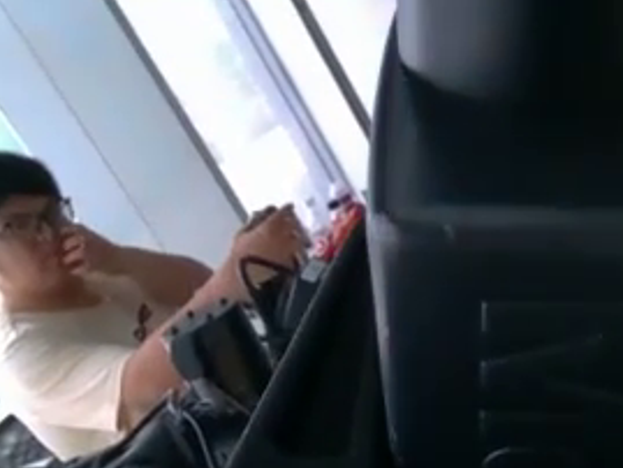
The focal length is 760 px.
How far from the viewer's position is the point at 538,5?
0.205 ft

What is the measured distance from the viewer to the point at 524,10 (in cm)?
6.3

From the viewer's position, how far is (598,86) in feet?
0.22

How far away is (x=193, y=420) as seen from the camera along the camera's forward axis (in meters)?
0.55

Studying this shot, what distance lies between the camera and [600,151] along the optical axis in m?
0.06
